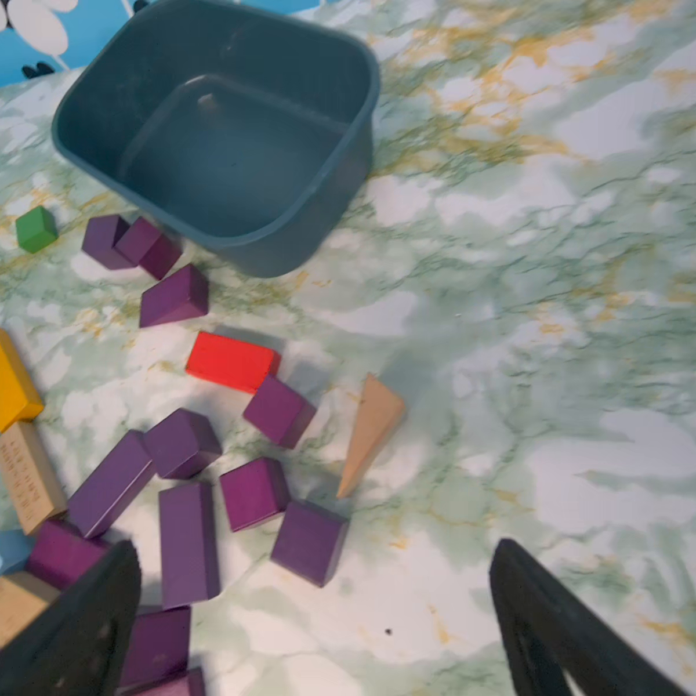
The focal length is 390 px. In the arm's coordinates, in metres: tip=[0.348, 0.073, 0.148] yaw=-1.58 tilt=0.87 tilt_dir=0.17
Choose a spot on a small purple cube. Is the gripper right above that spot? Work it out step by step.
Small purple cube: pixel (280, 412)
Spot straight below the gripper: (358, 533)
Error right in the image ≈ -0.040 m
Error up in the image ≈ 0.061 m
Image right, in the arm's axes = (cos(yaw), sin(yaw)) = (cos(-1.58), sin(-1.58)) = (-0.009, -1.000)
Image up, in the arm's axes = (-sin(yaw), cos(yaw)) = (1.000, -0.009)
Move = error right × image right + error up × image up = -0.040 × (-0.009, -1.000) + 0.061 × (1.000, -0.009) = (0.061, 0.039) m
Target = tip + move = (0.348, 0.073) + (0.061, 0.039) = (0.409, 0.112) m
Distance to move = √(0.061² + 0.039²) = 0.072 m
Lined up (within 0.02 m)? 0.072 ≥ 0.02, so no
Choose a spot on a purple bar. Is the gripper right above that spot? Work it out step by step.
Purple bar: pixel (187, 532)
Spot straight below the gripper: (358, 533)
Error right in the image ≈ -0.100 m
Error up in the image ≈ -0.001 m
Image right, in the arm's axes = (cos(yaw), sin(yaw)) = (cos(-1.58), sin(-1.58)) = (-0.009, -1.000)
Image up, in the arm's axes = (-sin(yaw), cos(yaw)) = (1.000, -0.009)
Move = error right × image right + error up × image up = -0.100 × (-0.009, -1.000) + (-0.001) × (1.000, -0.009) = (0.000, 0.100) m
Target = tip + move = (0.348, 0.073) + (0.000, 0.100) = (0.348, 0.173) m
Distance to move = √(0.000² + 0.100²) = 0.100 m
Lined up (within 0.02 m)? 0.100 ≥ 0.02, so no
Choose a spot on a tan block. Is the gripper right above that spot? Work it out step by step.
Tan block: pixel (29, 477)
Spot straight below the gripper: (358, 533)
Error right in the image ≈ -0.224 m
Error up in the image ≈ 0.030 m
Image right, in the arm's axes = (cos(yaw), sin(yaw)) = (cos(-1.58), sin(-1.58)) = (-0.009, -1.000)
Image up, in the arm's axes = (-sin(yaw), cos(yaw)) = (1.000, -0.009)
Move = error right × image right + error up × image up = -0.224 × (-0.009, -1.000) + 0.030 × (1.000, -0.009) = (0.032, 0.224) m
Target = tip + move = (0.348, 0.073) + (0.032, 0.224) = (0.380, 0.297) m
Distance to move = √(0.032² + 0.224²) = 0.226 m
Lined up (within 0.02 m)? 0.226 ≥ 0.02, so no
